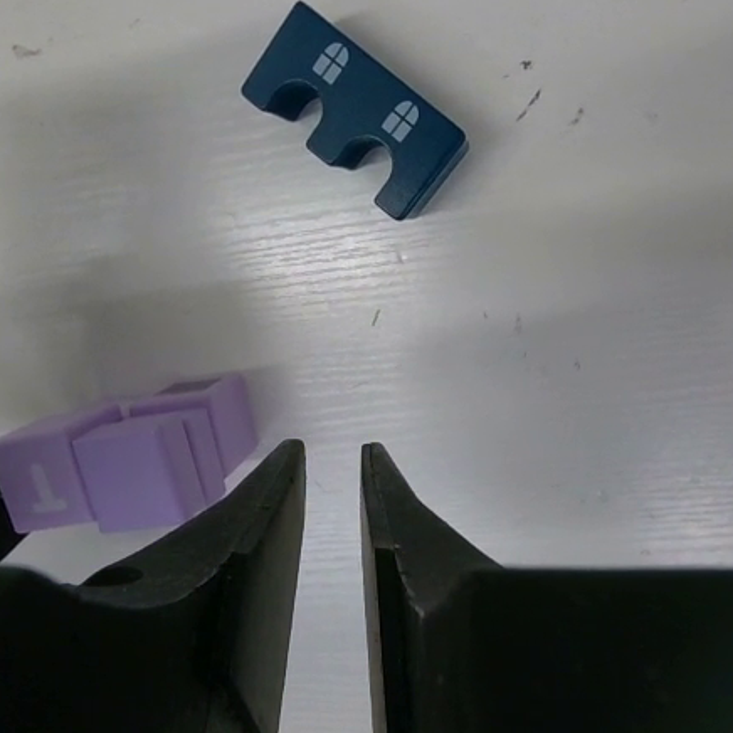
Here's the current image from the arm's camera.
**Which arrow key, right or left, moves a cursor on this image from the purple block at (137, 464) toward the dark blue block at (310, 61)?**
right

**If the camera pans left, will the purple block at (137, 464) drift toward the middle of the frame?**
yes

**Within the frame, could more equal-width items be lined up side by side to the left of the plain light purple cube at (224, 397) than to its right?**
no

